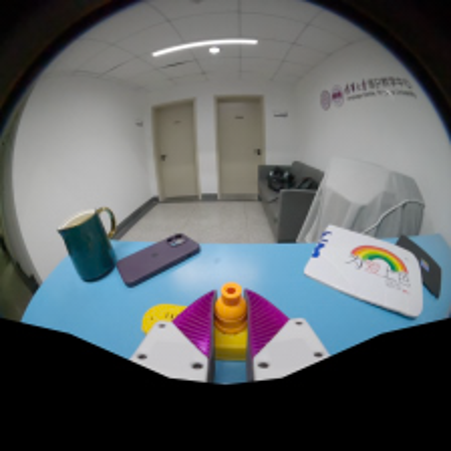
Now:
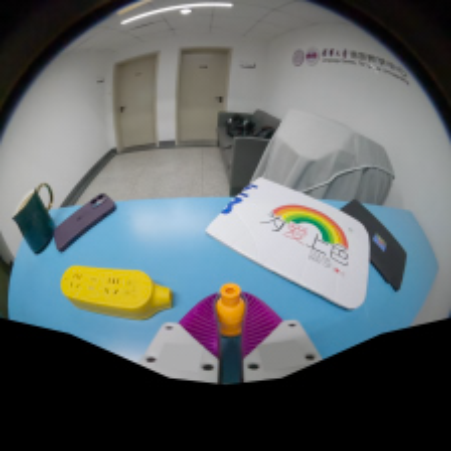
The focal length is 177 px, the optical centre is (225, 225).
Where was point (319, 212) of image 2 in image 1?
[383, 249]
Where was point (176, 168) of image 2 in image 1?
[220, 221]
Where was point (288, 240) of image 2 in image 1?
[369, 274]
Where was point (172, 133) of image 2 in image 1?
[214, 187]
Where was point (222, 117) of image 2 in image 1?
[263, 170]
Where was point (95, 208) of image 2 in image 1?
[174, 247]
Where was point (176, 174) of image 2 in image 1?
[221, 227]
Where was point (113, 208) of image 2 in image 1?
[198, 249]
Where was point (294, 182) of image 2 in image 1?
[349, 228]
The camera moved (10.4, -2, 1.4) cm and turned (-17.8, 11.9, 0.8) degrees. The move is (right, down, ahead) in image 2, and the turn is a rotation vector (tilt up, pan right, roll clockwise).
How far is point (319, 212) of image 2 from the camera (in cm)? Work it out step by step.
Same point in image 1: (383, 249)
Lens distortion: too large to triangulate
Estimated depth ≈ 32.9 cm
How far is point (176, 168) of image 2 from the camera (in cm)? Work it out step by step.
Same point in image 1: (220, 221)
Lens distortion: small
Without the rotation = (220, 221) rotated by (17.8, -11.9, -0.8) degrees = (180, 163)
Shift in y = 163 - 168 = -5 px, too small to triangulate
Estimated depth ≈ 231.8 cm
